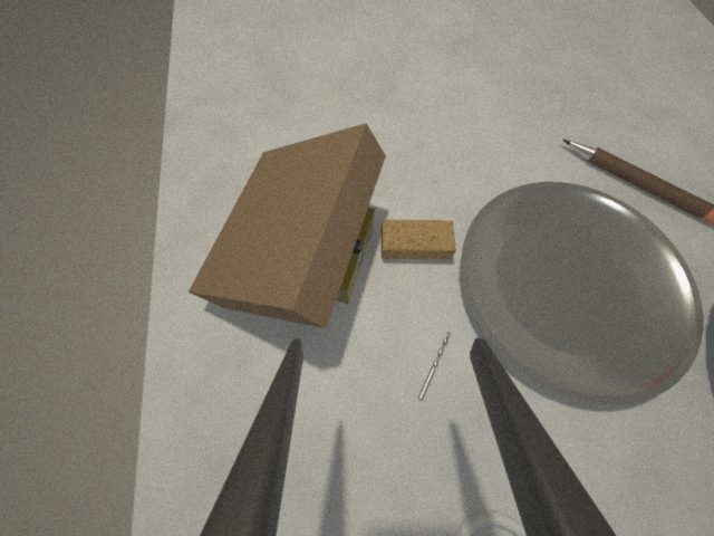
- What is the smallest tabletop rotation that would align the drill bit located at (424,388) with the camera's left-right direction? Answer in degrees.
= 61
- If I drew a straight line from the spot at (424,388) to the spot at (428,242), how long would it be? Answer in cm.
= 9.9
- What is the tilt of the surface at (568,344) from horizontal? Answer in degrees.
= 0
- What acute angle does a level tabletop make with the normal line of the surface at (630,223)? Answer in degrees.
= 64
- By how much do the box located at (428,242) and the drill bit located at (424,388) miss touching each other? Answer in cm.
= 5.5
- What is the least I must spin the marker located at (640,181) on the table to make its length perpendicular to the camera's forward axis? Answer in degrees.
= 37
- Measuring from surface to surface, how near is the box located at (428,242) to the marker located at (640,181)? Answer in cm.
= 14.1
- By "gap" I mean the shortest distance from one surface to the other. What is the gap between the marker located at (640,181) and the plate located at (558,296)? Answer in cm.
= 3.5
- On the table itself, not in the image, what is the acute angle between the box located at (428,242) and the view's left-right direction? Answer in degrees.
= 1
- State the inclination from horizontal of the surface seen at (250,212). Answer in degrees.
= 32
